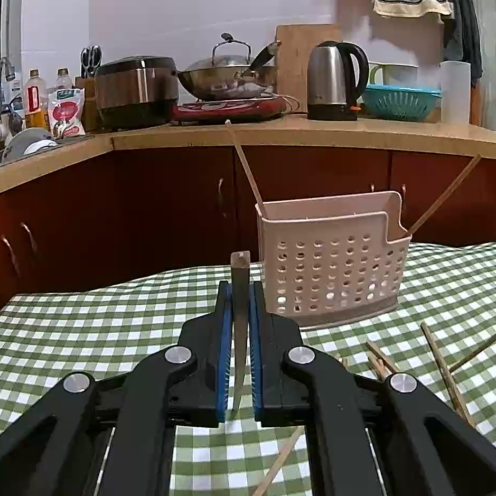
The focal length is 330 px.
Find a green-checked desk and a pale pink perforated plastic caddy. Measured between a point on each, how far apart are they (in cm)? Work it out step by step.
Green-checked desk: pixel (83, 346), depth ≈ 34.9 cm
Pale pink perforated plastic caddy: pixel (334, 262), depth ≈ 34.3 cm
Difference in the image plane ≈ 32.0 cm
Depth difference = 34.9 - 34.3 = 0.6 cm
Straight-line distance = √(difference in the image plane² + depth difference²) = √(32.0² + 0.6²) = 32.0 cm
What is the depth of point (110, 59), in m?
1.39
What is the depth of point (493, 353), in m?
0.27
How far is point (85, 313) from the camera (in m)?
0.41
